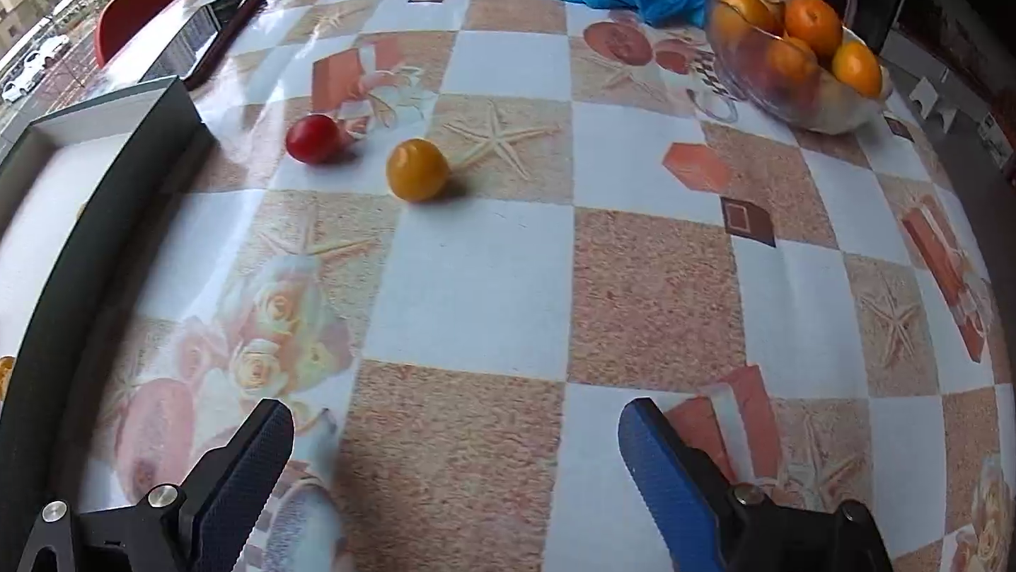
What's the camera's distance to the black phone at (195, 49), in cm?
25.6 cm
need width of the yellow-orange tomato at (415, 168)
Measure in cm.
2.2 cm
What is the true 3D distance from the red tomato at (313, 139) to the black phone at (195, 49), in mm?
207 mm
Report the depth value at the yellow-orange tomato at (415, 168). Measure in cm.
15.1 cm
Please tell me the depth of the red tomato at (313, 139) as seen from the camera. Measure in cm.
16.6 cm
